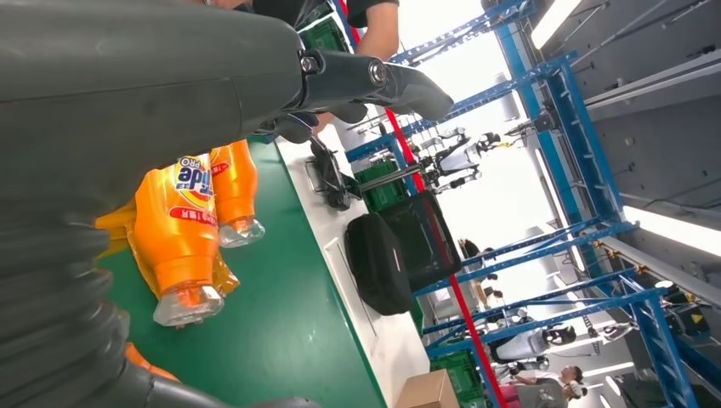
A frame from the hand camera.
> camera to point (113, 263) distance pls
about 14.3 inches
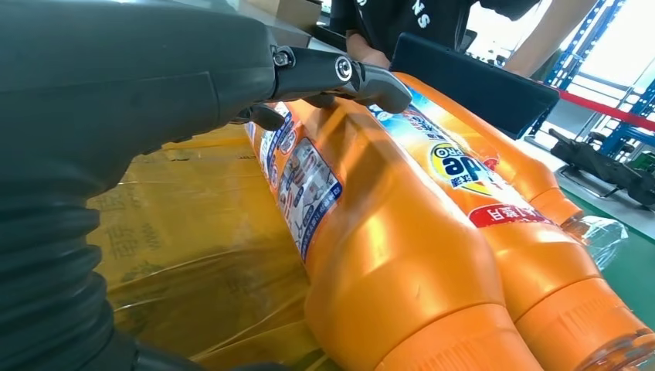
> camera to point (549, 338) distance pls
about 5.5 inches
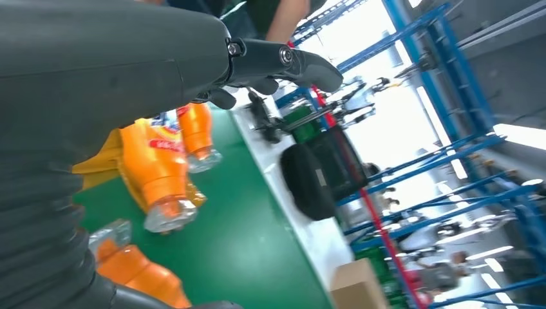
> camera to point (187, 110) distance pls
about 18.8 inches
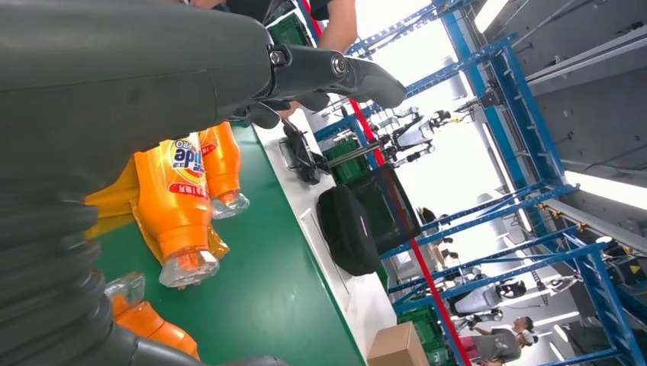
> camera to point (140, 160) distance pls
about 14.7 inches
